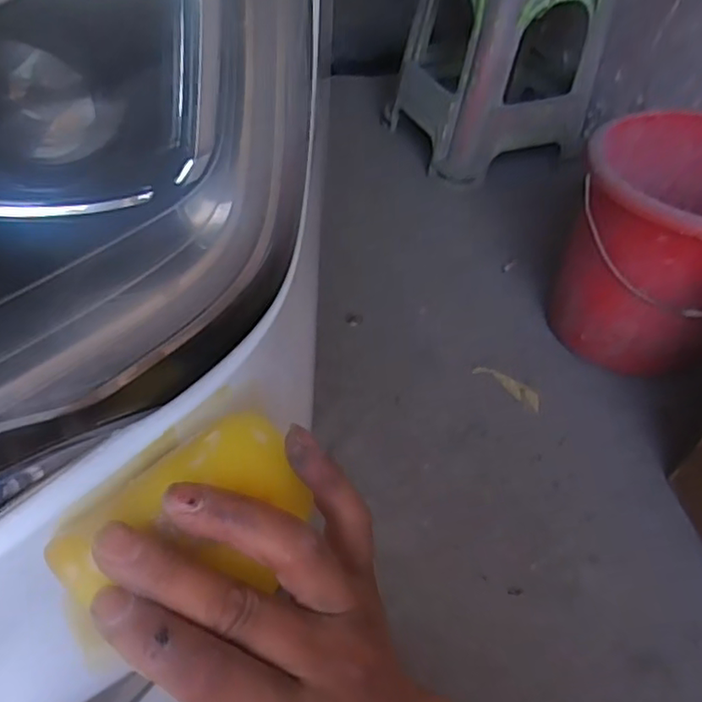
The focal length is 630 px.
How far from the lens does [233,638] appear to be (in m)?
0.187

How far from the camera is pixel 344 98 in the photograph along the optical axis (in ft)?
5.962

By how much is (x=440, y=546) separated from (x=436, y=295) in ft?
1.899

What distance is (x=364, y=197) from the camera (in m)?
1.474

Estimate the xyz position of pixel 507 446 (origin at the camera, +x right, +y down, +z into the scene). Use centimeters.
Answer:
(24.5, 16.0, 104.2)

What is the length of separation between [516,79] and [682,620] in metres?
1.548

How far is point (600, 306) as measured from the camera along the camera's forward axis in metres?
1.153

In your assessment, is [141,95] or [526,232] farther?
[526,232]

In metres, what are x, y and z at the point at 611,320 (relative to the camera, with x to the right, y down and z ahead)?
(0.434, -0.043, 1.154)

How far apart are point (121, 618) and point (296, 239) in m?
0.179

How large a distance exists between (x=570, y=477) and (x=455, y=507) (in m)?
0.204

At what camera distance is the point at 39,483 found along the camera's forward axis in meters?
0.202

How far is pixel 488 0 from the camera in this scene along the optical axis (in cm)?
142.4

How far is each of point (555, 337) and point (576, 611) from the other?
55.7cm

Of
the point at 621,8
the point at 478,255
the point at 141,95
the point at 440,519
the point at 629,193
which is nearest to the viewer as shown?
the point at 141,95

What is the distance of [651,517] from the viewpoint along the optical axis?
0.981m

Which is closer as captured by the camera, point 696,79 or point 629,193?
point 629,193

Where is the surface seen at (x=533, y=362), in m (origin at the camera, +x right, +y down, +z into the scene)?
(0.321, 0.028, 1.198)

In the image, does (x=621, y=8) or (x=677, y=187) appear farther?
(x=621, y=8)

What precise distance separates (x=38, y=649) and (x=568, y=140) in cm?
172.5

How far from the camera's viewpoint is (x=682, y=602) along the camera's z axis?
88.8 centimetres

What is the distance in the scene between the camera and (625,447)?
107.1 centimetres

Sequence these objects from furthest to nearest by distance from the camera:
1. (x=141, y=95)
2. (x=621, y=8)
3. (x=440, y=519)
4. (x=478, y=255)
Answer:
(x=621, y=8) > (x=478, y=255) > (x=440, y=519) > (x=141, y=95)
